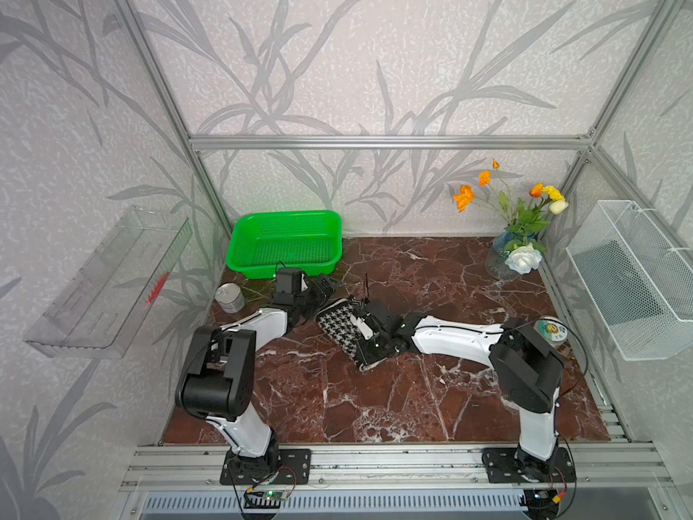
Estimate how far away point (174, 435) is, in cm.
81.2
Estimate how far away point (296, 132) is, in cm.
96.3
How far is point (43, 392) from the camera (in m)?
0.564
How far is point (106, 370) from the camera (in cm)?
70.0
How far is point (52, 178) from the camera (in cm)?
57.9
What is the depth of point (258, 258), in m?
1.169
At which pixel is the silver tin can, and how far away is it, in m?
(231, 299), 0.983 m
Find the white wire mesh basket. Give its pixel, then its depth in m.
(637, 299), 0.874 m
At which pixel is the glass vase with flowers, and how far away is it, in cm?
(516, 250), 83.1 cm
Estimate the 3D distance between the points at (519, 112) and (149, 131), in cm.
99.7
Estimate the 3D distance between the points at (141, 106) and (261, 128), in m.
0.286
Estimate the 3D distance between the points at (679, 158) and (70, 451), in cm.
139.3
